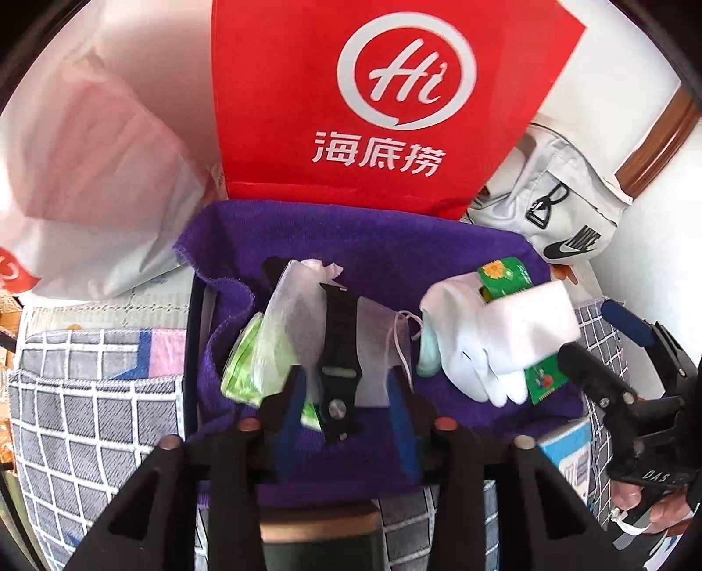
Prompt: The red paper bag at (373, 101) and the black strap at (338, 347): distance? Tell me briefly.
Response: About 0.156 meters.

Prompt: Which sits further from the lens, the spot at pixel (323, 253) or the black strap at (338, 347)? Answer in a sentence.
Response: I think the spot at pixel (323, 253).

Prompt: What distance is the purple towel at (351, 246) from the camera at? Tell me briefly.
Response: Around 0.226 meters.

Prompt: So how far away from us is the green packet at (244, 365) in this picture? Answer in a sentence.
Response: The green packet at (244, 365) sits about 0.150 meters away.

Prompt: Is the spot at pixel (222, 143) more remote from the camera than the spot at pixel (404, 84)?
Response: yes

